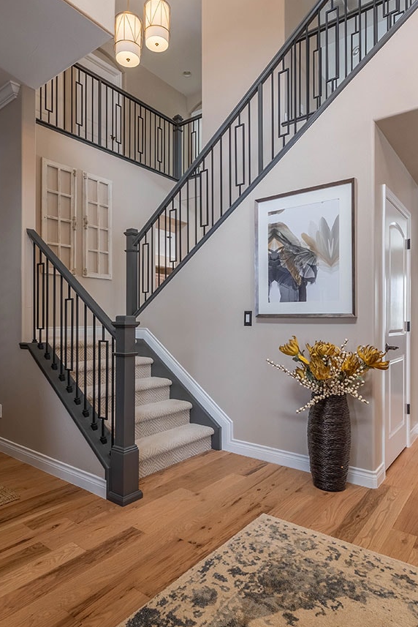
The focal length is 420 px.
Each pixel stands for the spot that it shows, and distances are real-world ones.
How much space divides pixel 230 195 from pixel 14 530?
3261 mm

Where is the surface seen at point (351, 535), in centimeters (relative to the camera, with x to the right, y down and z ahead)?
(77, 121, 227)

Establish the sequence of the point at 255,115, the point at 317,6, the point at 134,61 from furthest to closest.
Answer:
the point at 255,115 > the point at 134,61 > the point at 317,6

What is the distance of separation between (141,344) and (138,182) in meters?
2.87

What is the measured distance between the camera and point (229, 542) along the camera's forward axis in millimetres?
2163

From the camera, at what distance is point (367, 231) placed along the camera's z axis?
2954 millimetres

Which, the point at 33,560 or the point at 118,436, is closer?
the point at 33,560

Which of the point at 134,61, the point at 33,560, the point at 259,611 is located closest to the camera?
the point at 259,611

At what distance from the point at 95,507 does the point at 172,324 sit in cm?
189

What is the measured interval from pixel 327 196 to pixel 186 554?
251 cm

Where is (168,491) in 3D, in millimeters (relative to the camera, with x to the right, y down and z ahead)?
(-275, 1205, 2823)

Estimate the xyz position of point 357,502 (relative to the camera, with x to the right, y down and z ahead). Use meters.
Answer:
(0.96, 1.22, 2.69)

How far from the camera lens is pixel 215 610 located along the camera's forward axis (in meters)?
1.66

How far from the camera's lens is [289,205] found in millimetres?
3309

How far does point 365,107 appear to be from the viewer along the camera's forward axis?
295cm

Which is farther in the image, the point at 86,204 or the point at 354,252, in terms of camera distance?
the point at 86,204

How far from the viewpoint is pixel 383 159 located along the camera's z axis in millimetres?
3107

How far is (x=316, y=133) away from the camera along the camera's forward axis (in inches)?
126

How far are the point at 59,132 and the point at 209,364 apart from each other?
134 inches

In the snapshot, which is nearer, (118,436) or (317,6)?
(118,436)

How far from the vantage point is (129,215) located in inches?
234

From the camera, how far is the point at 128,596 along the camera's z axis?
1.75m

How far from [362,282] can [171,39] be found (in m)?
5.98
